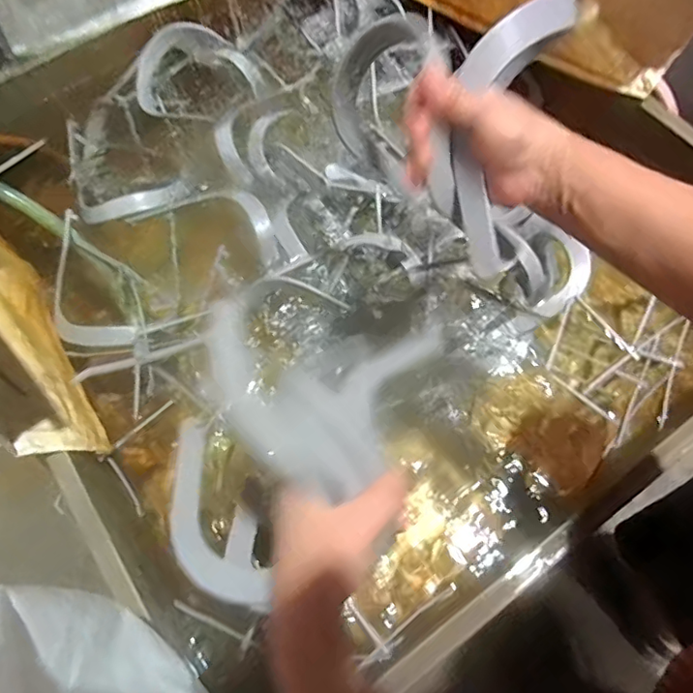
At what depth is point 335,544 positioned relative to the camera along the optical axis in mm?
322

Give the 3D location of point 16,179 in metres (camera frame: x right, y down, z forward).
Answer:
(-0.475, -0.241, 0.797)

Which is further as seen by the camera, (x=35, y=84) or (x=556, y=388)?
(x=35, y=84)

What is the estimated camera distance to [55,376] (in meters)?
0.631

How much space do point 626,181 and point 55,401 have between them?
57.2cm

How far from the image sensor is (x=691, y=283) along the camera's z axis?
34.1cm

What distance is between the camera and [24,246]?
0.783 metres

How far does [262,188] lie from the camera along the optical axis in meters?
0.760

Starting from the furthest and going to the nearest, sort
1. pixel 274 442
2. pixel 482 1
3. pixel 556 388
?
pixel 482 1, pixel 556 388, pixel 274 442

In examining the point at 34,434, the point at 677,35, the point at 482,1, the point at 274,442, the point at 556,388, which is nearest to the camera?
the point at 274,442

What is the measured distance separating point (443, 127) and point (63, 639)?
0.403m

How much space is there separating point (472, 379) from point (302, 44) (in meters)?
0.582

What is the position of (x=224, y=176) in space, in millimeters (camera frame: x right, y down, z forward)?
(-172, -239, 778)

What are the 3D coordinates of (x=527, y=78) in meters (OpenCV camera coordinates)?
(0.267, -0.396, 0.823)

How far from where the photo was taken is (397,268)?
2.240 feet

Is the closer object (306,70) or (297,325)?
(297,325)

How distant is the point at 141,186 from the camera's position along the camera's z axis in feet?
2.574

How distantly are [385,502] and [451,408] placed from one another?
1.003 ft

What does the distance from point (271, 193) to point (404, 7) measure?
1.295 feet

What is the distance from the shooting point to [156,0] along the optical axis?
0.815 metres

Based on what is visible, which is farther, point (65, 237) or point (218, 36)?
point (218, 36)

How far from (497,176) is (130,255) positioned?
2.274 ft

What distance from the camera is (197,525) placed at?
0.436m
